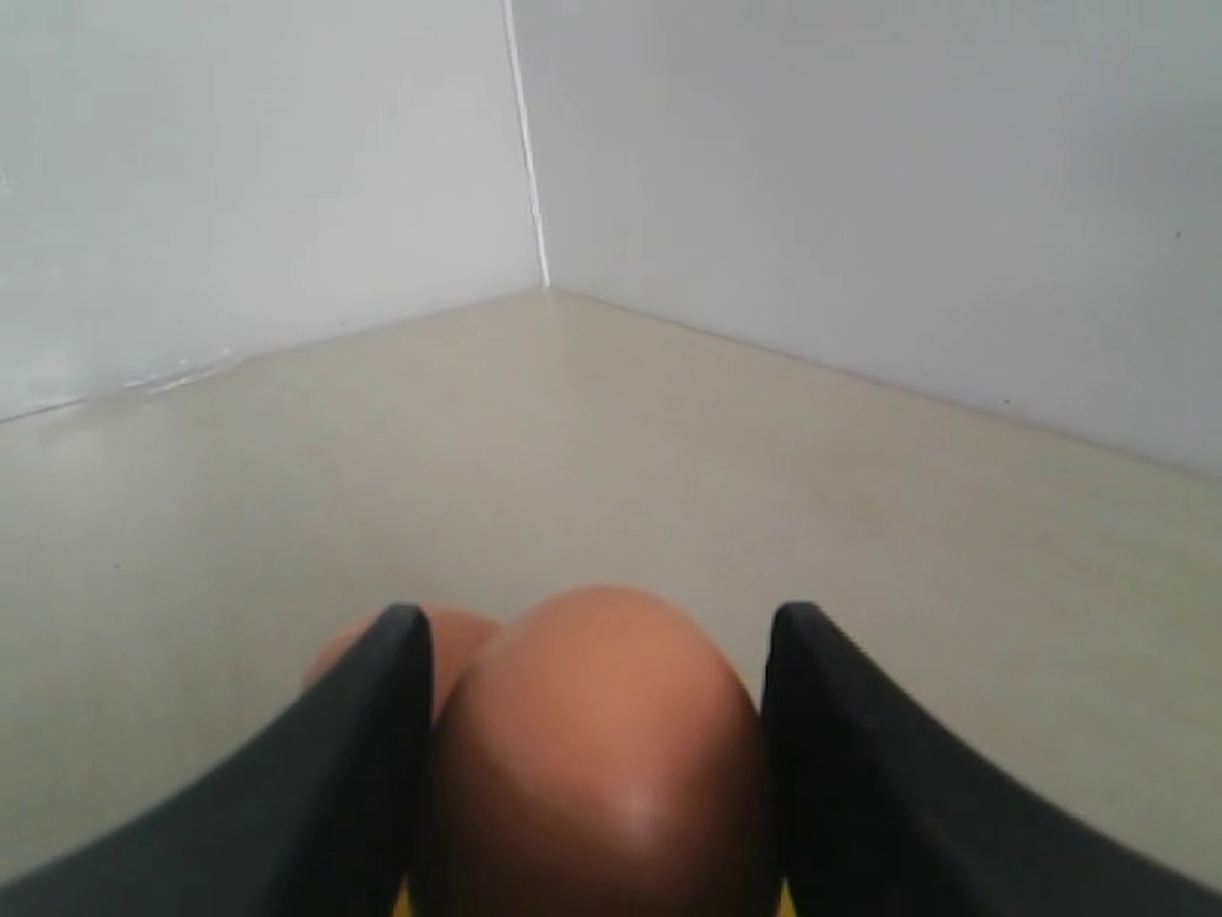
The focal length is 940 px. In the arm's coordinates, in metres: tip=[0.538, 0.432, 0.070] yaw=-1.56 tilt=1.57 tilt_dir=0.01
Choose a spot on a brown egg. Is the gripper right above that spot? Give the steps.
Brown egg: pixel (602, 746)
Going straight down, the gripper lands: below the image
Gap right in the image ≈ 0.001 m
Gap up in the image ≈ -0.027 m (measured in the arm's xy plane; from this camera angle, the point appears above the landing spot)
Image right, in the arm's axes = (cos(yaw), sin(yaw)) = (cos(-1.56), sin(-1.56)) = (0.011, -1.000)
Image up, in the arm's axes = (-sin(yaw), cos(yaw)) = (1.000, 0.011)
Move = gap right × image right + gap up × image up = 0.001 × (0.011, -1.000) + (-0.027) × (1.000, 0.011) = (-0.027, -0.001) m
Target = tip + move = (0.538, 0.432) + (-0.027, -0.001) = (0.511, 0.431) m
Distance to move = √((-0.027)² + (-0.001)²) = 0.027 m
Lined up (within 0.02 m)? 0.027 ≥ 0.02, so no
